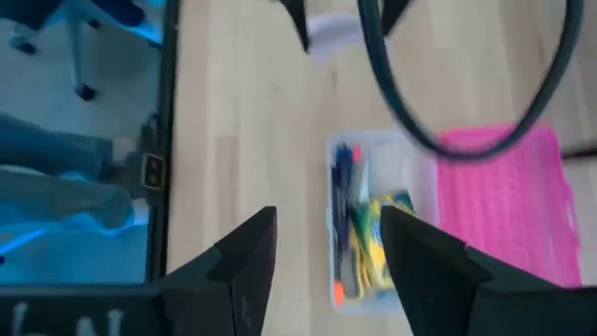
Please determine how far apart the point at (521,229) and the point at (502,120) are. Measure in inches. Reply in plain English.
In the real scene, the point at (521,229) and the point at (502,120) are separated by 5.7 inches, point to point.

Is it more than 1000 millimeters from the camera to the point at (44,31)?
Yes

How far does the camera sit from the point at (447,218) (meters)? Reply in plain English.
The estimated depth of the point at (447,218) from the camera is 0.386 meters.

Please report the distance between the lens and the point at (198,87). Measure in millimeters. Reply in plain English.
Measured from the camera, the point at (198,87) is 442 millimeters away.

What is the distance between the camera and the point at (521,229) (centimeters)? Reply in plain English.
The camera sees the point at (521,229) at a depth of 36.7 centimeters.

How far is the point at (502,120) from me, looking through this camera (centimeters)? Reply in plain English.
Along the camera's viewing axis, the point at (502,120) is 40.5 centimeters out.

